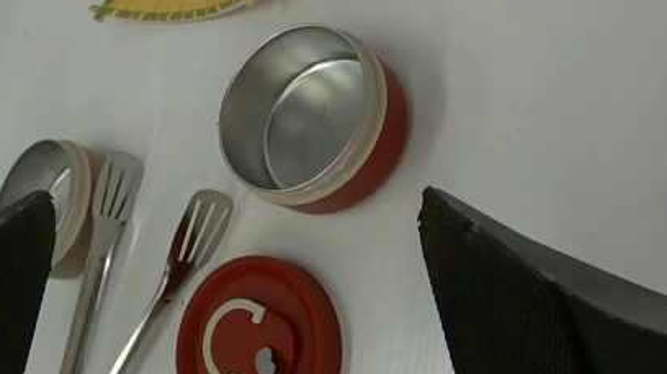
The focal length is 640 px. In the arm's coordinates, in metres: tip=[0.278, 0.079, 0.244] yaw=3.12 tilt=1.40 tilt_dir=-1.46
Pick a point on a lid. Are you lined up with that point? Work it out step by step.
Lid: pixel (257, 343)
Going straight down, the gripper lands at: (529, 334)
Gap right in the picture ≈ -0.156 m
Gap up in the picture ≈ 0.011 m
Picture right, in the arm's axes = (cos(yaw), sin(yaw)) = (cos(3.12), sin(3.12)) = (-1.000, 0.022)
Picture up, in the arm's axes = (-sin(yaw), cos(yaw)) = (-0.022, -1.000)
Move = gap right · picture right + gap up · picture up = -0.156 · (-1.000, 0.022) + 0.011 · (-0.022, -1.000) = (0.156, -0.014) m
Goal = tip + move = (0.278, 0.079) + (0.156, -0.014) = (0.434, 0.065) m
Length of the move = √(0.156² + (-0.014)²) = 0.157 m
Lined up (within 0.02 m)? 0.157 ≥ 0.02, so no
